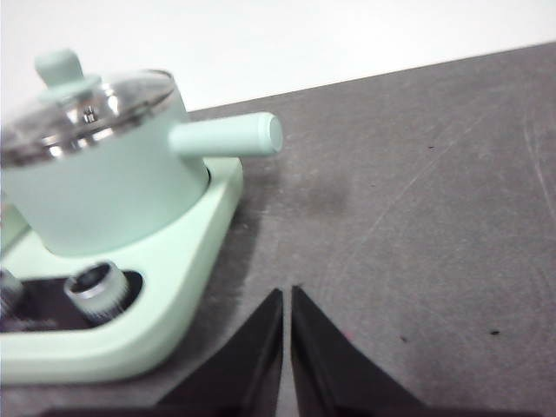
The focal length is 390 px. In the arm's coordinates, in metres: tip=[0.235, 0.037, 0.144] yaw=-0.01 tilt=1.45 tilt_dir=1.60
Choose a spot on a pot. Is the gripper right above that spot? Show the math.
Pot: pixel (109, 182)
Going straight down, the gripper lands: below the image
Error right in the image: about -0.129 m
Error up in the image: about 0.156 m
Image right, in the arm's axes = (cos(yaw), sin(yaw)) = (cos(-0.01), sin(-0.01)) = (1.000, -0.010)
Image up, in the arm's axes = (-sin(yaw), cos(yaw)) = (0.010, 1.000)
Move = error right * image right + error up * image up = -0.129 * (1.000, -0.010) + 0.156 * (0.010, 1.000) = (-0.127, 0.157) m
Goal = tip + move = (0.235, 0.037) + (-0.127, 0.157) = (0.108, 0.194) m
Length of the move = sqrt((-0.127)^2 + 0.157^2) = 0.202 m
Lined up (within 0.02 m)? 0.202 >= 0.02, so no
